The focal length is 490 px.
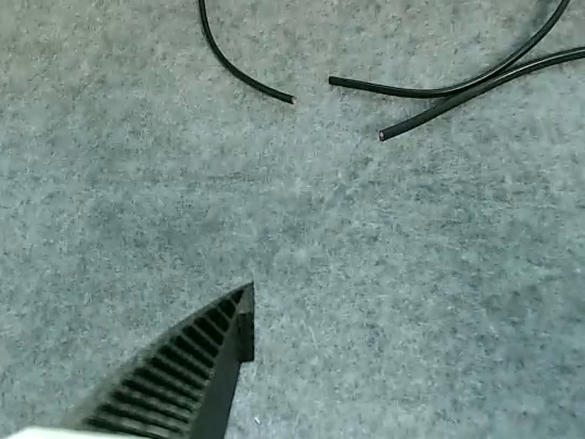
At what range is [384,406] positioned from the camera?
0.208 metres

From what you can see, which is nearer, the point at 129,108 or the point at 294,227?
the point at 294,227

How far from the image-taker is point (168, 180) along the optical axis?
25.9 cm

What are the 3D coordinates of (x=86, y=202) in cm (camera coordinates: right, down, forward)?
(-11.3, -0.9, 26.6)

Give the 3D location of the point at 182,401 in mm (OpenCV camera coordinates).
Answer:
(-20, 33, 88)

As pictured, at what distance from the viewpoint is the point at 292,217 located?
23.9cm

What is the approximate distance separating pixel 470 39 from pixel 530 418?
0.567 feet

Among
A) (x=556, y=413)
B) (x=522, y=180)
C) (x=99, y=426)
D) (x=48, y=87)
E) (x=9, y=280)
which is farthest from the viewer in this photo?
(x=48, y=87)

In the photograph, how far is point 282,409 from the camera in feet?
0.709

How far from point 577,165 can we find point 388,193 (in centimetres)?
8.1

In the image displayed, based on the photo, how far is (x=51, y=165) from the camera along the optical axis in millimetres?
277

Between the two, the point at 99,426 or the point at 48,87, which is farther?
the point at 48,87

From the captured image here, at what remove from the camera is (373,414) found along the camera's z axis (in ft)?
0.684

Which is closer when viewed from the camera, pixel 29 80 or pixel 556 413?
pixel 556 413

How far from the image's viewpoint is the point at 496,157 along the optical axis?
226 mm

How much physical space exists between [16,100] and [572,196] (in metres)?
0.305

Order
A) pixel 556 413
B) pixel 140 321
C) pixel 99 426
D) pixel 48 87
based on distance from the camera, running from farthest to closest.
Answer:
pixel 48 87 → pixel 140 321 → pixel 556 413 → pixel 99 426

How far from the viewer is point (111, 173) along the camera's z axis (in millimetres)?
268

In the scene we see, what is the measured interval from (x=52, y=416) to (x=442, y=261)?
20.2 centimetres

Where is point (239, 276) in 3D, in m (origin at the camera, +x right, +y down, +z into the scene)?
(-0.026, 0.028, 0.237)

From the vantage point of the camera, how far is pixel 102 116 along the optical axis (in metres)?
0.278

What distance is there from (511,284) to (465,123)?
7.7 cm

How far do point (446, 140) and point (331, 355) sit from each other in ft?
0.370
